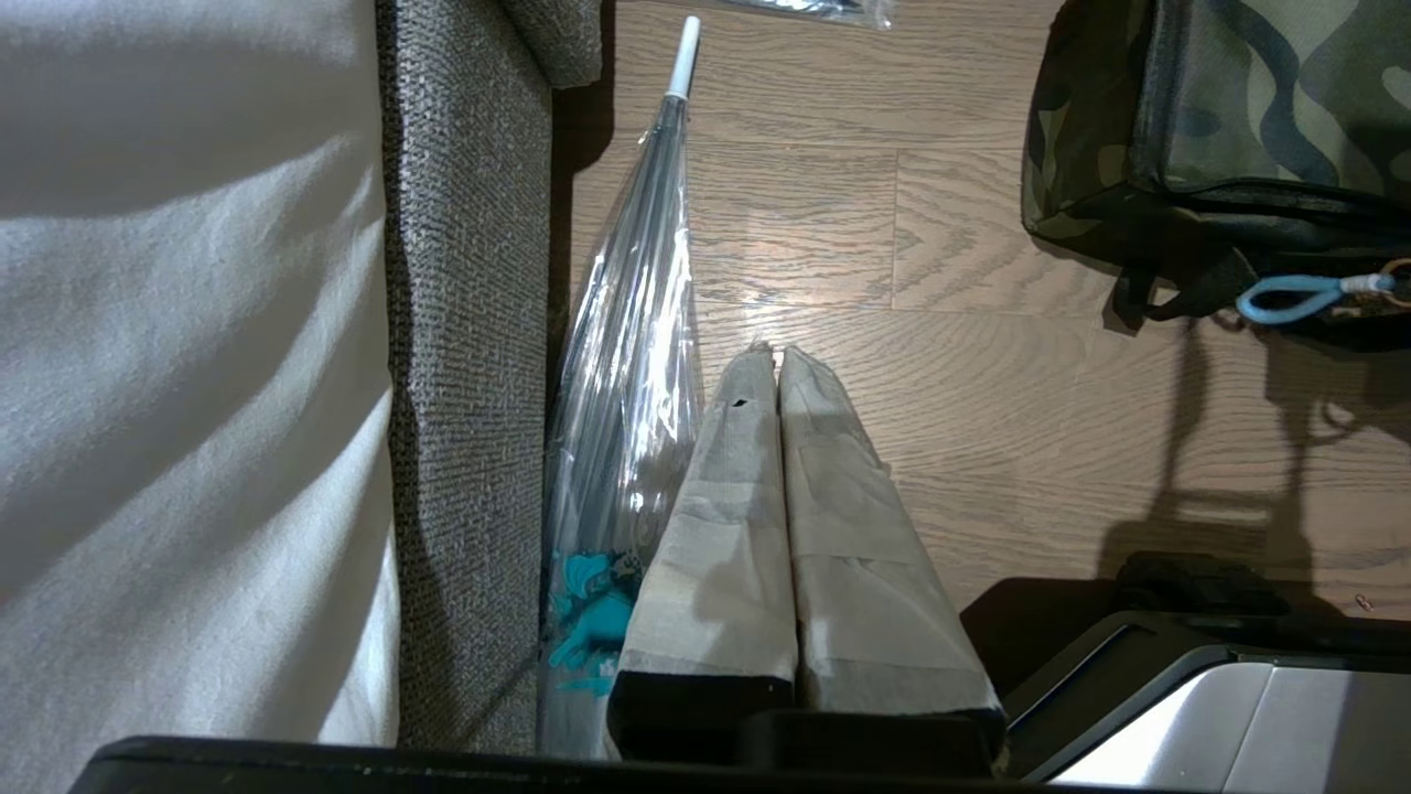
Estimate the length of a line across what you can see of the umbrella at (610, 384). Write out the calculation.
Real size ≈ 10.9 cm
Endpoints: (562, 375), (699, 401)
Size in pixels = √((699 − 562)² + (401 − 375)²) = 139 px
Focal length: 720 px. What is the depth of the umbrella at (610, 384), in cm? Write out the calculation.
Distance = focal length × real size ÷ size in pixels = 720 × 10.9 ÷ 139 = 56.5 cm
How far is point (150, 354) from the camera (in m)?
0.151
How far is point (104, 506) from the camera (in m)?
0.142
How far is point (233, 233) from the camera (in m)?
0.176
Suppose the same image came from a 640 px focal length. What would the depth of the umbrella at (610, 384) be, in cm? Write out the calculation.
Distance = focal length × real size ÷ size in pixels = 640 × 10.9 ÷ 139 = 50.2 cm
